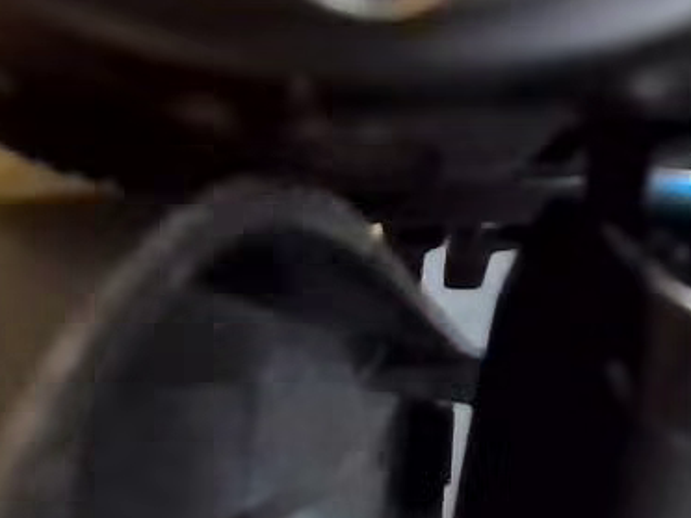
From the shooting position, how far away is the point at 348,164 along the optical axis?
0.064 metres

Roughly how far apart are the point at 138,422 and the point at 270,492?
0.088ft

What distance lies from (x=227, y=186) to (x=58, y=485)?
0.037 metres

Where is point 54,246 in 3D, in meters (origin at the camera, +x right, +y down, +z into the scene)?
(-0.035, -0.001, 0.068)

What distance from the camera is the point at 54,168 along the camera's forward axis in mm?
71

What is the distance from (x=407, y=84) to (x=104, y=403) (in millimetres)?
47

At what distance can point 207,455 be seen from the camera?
77 mm

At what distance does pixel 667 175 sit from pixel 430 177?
0.94 inches

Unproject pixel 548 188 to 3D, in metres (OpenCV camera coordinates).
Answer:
(0.022, -0.007, 0.062)

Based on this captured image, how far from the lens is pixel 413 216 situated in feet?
0.242

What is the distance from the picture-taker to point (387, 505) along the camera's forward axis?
99mm

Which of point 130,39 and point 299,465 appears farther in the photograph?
point 299,465

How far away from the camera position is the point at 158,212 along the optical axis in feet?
0.221

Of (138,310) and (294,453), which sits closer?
(138,310)

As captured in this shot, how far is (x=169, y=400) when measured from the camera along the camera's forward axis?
0.071m

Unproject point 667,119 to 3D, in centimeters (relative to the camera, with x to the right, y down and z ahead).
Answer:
(2.9, -1.3, 5.2)

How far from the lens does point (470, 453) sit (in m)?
0.068

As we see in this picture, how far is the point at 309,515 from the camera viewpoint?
0.088m

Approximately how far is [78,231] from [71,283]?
0.41 inches

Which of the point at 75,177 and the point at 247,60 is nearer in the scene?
the point at 247,60
